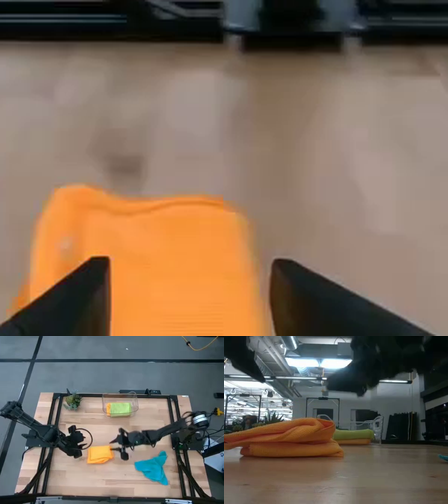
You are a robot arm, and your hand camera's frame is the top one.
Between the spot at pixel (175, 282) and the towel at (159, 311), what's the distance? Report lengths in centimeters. The distance is about 1.9 centimeters.
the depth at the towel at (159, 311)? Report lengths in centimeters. About 22.5 centimeters from the camera.
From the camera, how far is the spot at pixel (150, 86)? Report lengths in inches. It's about 17.1 inches away.
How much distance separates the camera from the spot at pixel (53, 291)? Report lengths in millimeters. Its depth is about 84 millimeters.
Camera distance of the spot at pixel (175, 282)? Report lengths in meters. It's roughly 0.239 meters from the lens.
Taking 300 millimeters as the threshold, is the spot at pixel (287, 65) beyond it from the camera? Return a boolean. True
